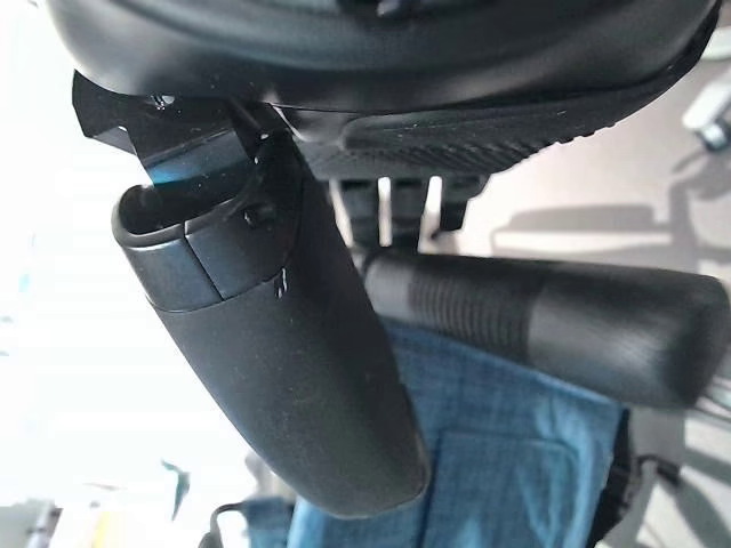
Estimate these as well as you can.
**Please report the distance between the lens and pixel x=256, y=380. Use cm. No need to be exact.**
7 centimeters

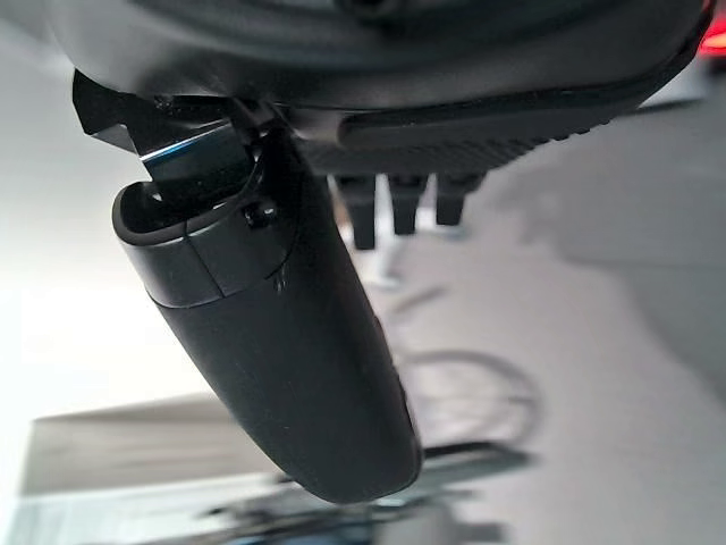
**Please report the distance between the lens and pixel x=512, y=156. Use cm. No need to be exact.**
6 centimeters

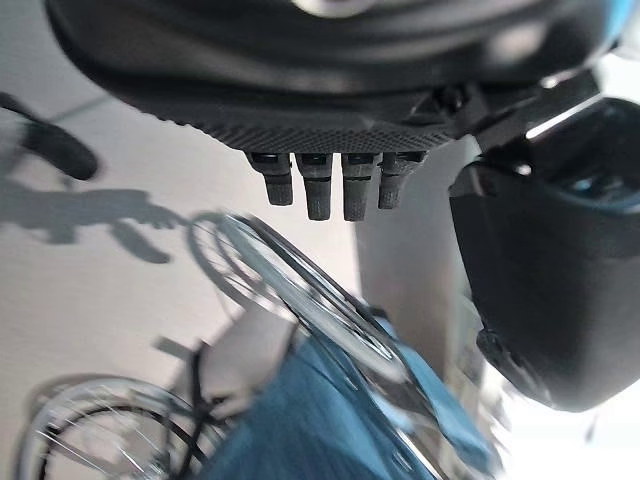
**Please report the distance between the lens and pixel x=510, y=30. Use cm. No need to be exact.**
4 centimeters

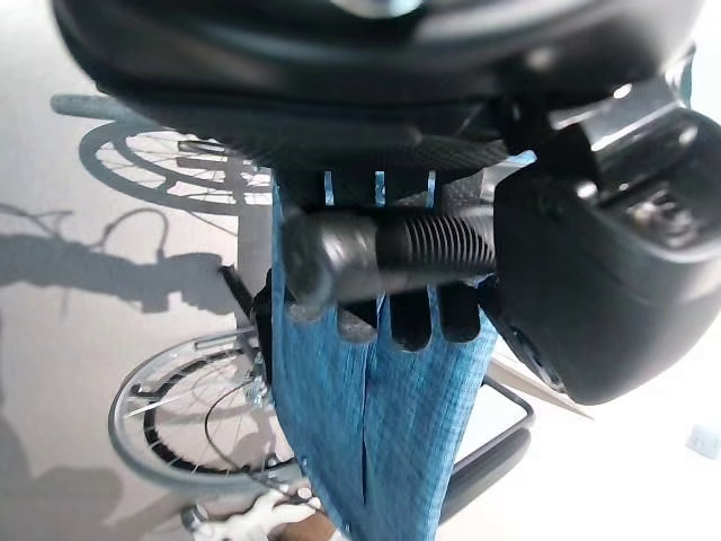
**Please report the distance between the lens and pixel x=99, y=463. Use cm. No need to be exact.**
87 centimeters

